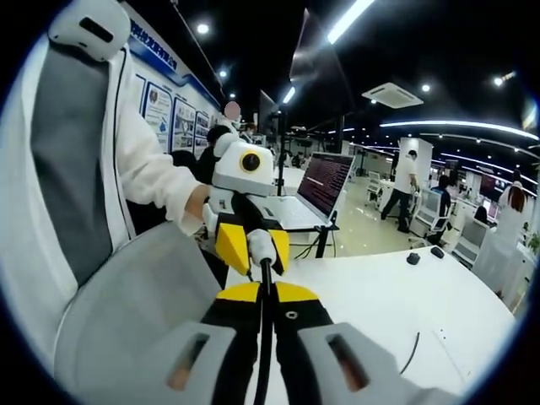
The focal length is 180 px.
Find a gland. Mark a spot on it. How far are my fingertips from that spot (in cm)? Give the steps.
Where the fingertips would meet: at (275, 284), depth ≈ 12.5 cm
Gland: at (259, 246), depth ≈ 13.2 cm
Forward = object depth - fingertip depth = 13.2 - 12.5 = 0.7 cm
Right of the fingertips ≈ -1.2 cm
Down from the fingertips ≈ -2.9 cm
Total distance = sqrt(forward^2 + right^2 + down^2) = sqrt(0.7^2 + (-1.2)^2 + (-2.9)^2) = 3.2 cm
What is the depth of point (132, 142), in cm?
24.8
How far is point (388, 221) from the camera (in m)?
3.204
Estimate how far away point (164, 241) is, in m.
0.304
